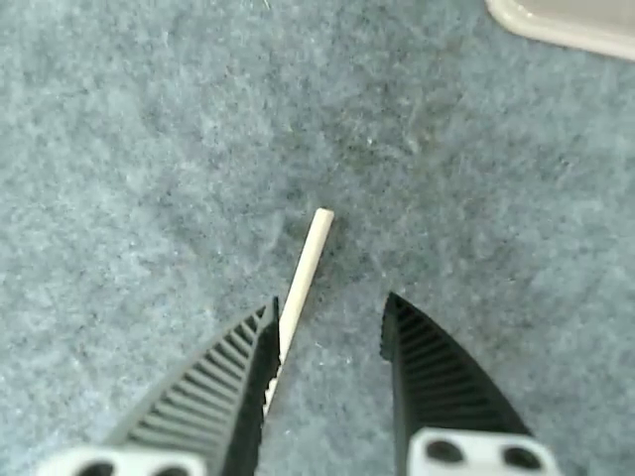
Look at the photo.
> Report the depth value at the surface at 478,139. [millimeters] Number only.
140
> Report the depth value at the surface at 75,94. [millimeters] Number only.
137
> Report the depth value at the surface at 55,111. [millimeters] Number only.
137
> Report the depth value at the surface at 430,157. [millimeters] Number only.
141
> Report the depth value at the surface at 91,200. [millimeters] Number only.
141
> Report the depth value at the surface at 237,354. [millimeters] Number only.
103
